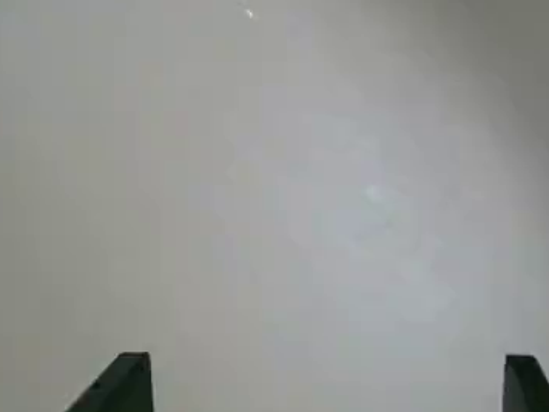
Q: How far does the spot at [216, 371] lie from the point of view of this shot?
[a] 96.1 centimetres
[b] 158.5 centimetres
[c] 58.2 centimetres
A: c
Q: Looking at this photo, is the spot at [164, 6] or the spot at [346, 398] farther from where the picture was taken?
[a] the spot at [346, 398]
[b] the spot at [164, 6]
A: a
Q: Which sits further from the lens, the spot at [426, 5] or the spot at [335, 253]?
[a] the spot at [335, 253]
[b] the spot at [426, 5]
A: a
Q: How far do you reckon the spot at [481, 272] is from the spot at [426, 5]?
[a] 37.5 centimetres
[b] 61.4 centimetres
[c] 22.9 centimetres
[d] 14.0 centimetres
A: c
